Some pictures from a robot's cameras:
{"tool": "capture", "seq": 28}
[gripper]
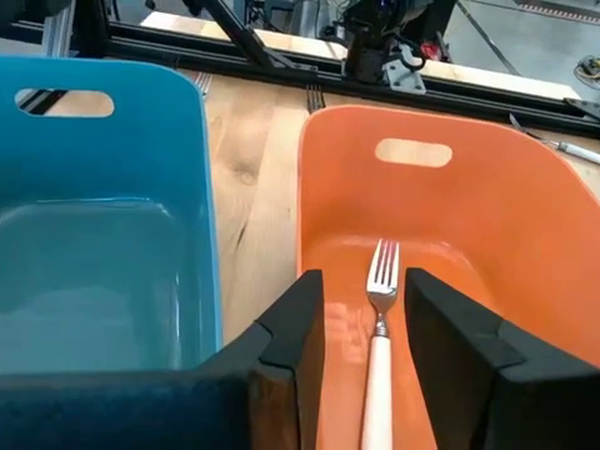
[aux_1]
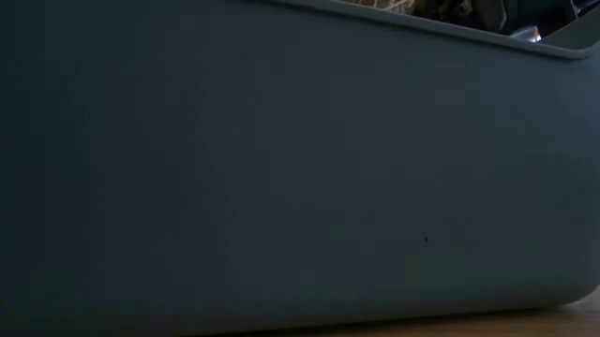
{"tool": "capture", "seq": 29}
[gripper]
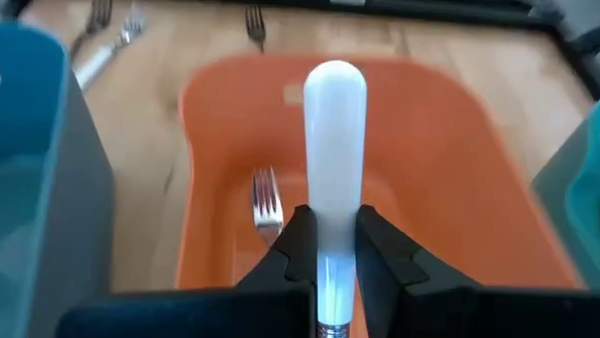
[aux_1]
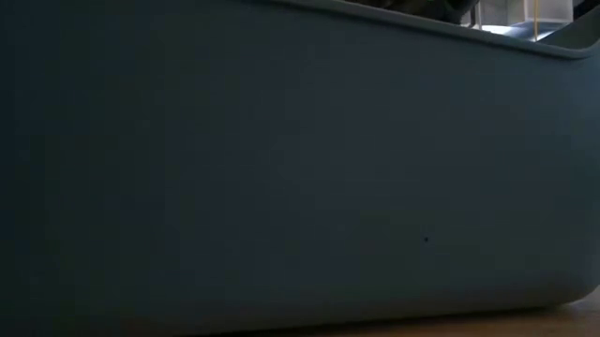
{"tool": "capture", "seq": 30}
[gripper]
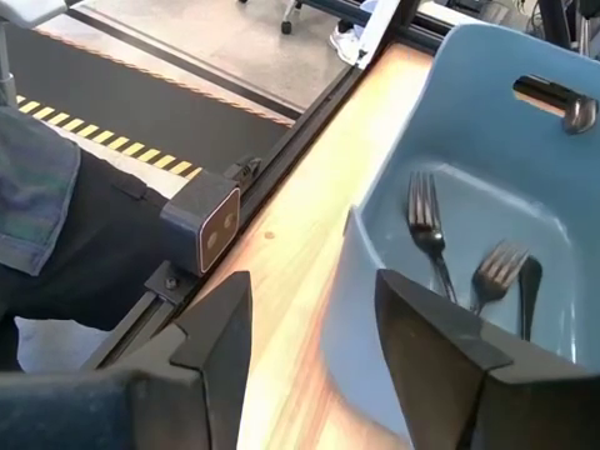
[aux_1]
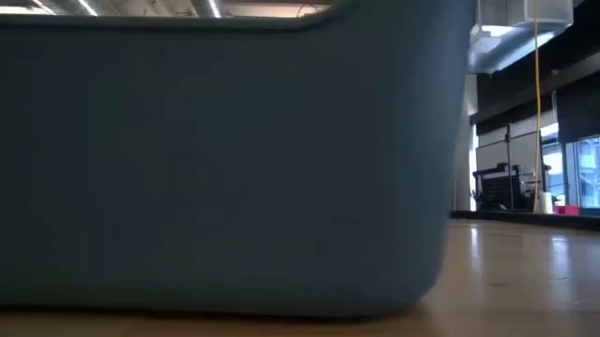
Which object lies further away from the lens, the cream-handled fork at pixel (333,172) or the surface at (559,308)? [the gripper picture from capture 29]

cream-handled fork at pixel (333,172)

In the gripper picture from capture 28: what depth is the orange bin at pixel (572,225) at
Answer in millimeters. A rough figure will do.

260

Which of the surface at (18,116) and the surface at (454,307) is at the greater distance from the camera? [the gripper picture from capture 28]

surface at (18,116)

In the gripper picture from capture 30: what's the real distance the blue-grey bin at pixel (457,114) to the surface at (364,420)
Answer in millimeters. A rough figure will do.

236

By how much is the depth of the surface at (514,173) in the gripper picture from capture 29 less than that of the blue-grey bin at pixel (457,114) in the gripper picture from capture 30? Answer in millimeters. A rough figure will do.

147

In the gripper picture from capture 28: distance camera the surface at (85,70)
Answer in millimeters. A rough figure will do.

280

